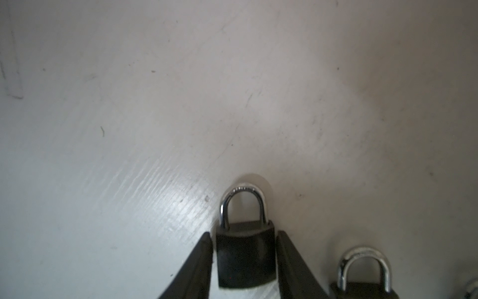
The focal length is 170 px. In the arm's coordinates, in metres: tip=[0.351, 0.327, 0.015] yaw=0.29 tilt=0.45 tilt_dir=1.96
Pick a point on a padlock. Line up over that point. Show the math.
Padlock: at (244, 240)
Where the gripper would land: (243, 240)
Offset right in the image ≈ 0.002 m
Offset up in the image ≈ 0.004 m
Image right, in the arm's axes = (cos(yaw), sin(yaw)) = (cos(0.29), sin(0.29)) = (0.958, 0.286)
Image up, in the arm's axes = (-sin(yaw), cos(yaw)) = (-0.286, 0.958)
Move = offset right × image right + offset up × image up = 0.002 × (0.958, 0.286) + 0.004 × (-0.286, 0.958) = (0.001, 0.004) m
New position = tip + move = (0.351, 0.327) + (0.001, 0.004) = (0.352, 0.331) m
Distance to move = √(0.001² + 0.004²) = 0.004 m
Lined up to begin with (within 0.02 m)? 0.004 < 0.02, so yes
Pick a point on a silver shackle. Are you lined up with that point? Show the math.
Silver shackle: at (244, 187)
Where the gripper would land: (243, 240)
Offset right in the image ≈ 0.002 m
Offset up in the image ≈ 0.028 m
Image right, in the arm's axes = (cos(yaw), sin(yaw)) = (cos(0.29), sin(0.29)) = (0.958, 0.286)
Image up, in the arm's axes = (-sin(yaw), cos(yaw)) = (-0.286, 0.958)
Move = offset right × image right + offset up × image up = 0.002 × (0.958, 0.286) + 0.028 × (-0.286, 0.958) = (-0.006, 0.027) m
New position = tip + move = (0.351, 0.327) + (-0.006, 0.027) = (0.345, 0.354) m
Distance to move = √((-0.006)² + 0.027²) = 0.028 m
Lined up (within 0.02 m)? 0.028 ≥ 0.02, so no
